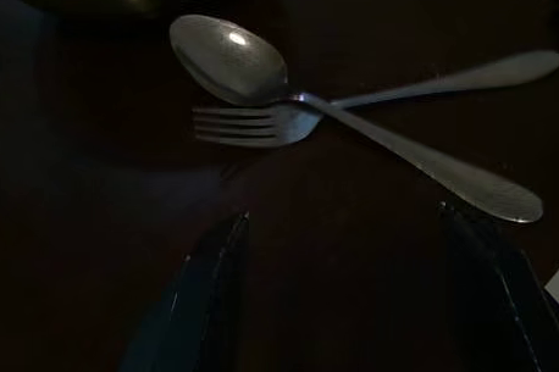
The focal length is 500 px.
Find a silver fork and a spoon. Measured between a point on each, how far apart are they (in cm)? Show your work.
Silver fork: at (269, 127), depth ≈ 22.9 cm
Spoon: at (239, 67), depth ≈ 23.1 cm
Difference across the image ≈ 3.1 cm
Depth difference = 23.1 − 22.9 = 0.2 cm
Total distance = √(difference across the image² + depth difference²) = √(3.1² + 0.2²) = 3.1 cm
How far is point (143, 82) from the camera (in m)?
0.254
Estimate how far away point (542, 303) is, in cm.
7.5
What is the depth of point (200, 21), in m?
0.234
